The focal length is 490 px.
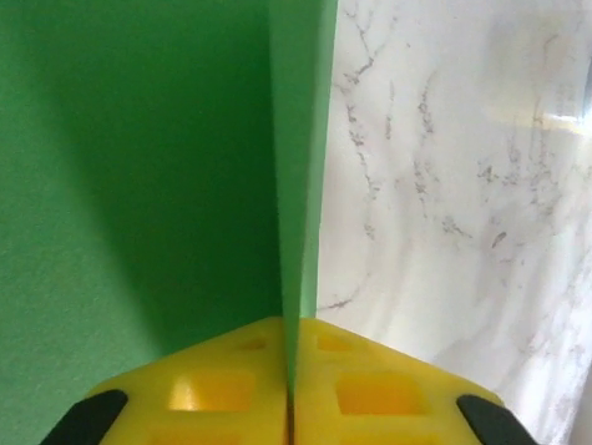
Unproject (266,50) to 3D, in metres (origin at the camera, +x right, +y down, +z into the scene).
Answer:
(-0.006, -0.034, 0.094)

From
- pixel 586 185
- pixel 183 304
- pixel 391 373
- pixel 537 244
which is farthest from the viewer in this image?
pixel 586 185

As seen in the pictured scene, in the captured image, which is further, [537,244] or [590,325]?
[590,325]

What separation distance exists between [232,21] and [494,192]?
0.153m

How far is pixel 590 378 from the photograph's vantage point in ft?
1.980

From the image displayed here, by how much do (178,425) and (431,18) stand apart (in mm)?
123

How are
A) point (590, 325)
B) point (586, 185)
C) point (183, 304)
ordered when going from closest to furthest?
point (183, 304) < point (586, 185) < point (590, 325)

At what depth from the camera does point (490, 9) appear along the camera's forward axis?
159 millimetres

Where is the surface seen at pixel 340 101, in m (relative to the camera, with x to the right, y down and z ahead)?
(0.011, -0.029, 0.116)

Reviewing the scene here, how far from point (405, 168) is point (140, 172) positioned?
0.288 ft

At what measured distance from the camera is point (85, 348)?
0.084 m

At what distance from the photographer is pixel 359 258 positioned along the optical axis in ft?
0.462

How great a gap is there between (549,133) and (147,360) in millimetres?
222

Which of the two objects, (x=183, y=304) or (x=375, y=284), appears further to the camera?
(x=375, y=284)

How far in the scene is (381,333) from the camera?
0.164 metres

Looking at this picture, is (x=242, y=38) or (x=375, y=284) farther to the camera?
(x=375, y=284)

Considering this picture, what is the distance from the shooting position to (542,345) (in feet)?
1.164

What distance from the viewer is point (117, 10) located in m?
0.071

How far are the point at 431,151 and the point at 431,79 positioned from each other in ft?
0.076

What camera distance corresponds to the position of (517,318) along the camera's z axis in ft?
0.931

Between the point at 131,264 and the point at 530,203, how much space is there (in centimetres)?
21.6

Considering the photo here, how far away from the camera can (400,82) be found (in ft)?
0.434

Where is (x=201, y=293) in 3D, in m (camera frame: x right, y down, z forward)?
(-0.019, 0.014, 0.100)
